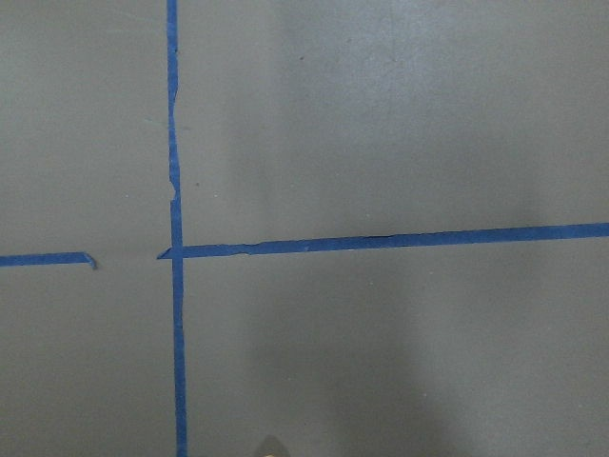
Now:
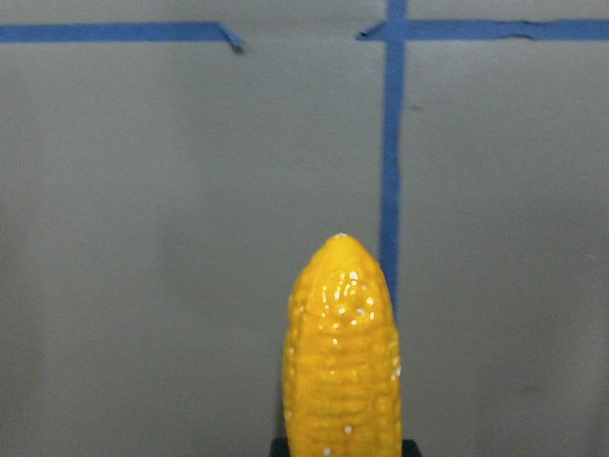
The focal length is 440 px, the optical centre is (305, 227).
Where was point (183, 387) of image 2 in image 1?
out of view
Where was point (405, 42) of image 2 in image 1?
[183, 258]
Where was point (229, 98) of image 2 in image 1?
[92, 295]
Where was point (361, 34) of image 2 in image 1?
[159, 256]
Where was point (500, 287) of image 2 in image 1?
[245, 401]
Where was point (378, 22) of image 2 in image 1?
[167, 248]
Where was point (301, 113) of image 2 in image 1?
[130, 302]
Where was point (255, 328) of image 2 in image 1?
[113, 432]
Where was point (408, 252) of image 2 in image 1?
[193, 382]
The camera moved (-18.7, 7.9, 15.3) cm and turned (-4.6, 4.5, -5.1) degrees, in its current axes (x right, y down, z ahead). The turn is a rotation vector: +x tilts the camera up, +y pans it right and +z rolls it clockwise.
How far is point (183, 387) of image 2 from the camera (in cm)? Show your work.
Same point in image 1: out of view, so can't triangulate
Depth by eye ≈ 23.8 cm
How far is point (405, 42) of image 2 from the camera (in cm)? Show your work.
Same point in image 1: (183, 258)
Lens distortion: small
With the camera's turn undone = (183, 258) rotated by (4.6, -4.5, 5.1) degrees = (144, 210)
Shift in x = 144 − 405 = -261 px
Pixels from centre = 144 − 305 = -161 px
Depth = (focal length × move right − pixels from centre × move ahead) / shift = (440 × (-18.7) − (-161) × 15.3) / (-261) = (-8228 − (-2463.3)) / (-261) = -5764.7 / (-261) = 22.1 cm
